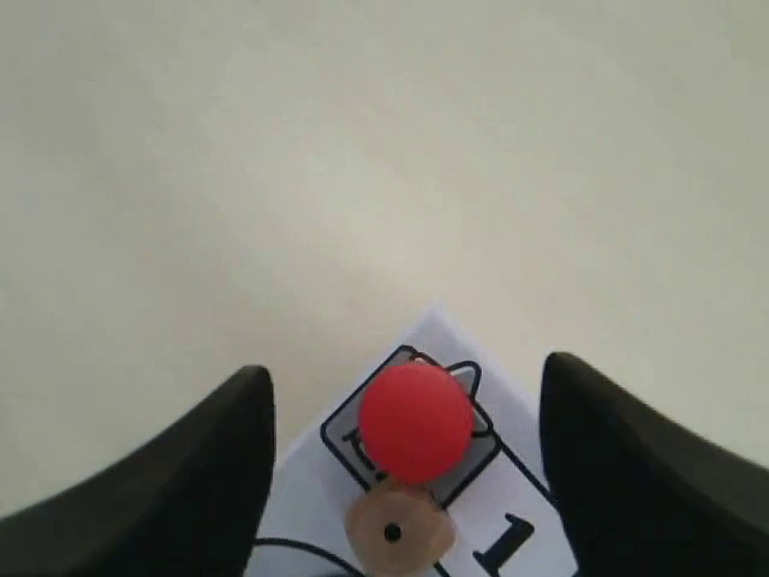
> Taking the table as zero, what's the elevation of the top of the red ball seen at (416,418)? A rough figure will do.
6 cm
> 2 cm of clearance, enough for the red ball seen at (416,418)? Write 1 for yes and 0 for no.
0
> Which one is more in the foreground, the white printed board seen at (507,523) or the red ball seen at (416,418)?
The red ball
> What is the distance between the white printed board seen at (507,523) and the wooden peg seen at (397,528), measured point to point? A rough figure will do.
5 cm
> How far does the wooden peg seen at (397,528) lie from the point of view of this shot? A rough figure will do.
19 cm
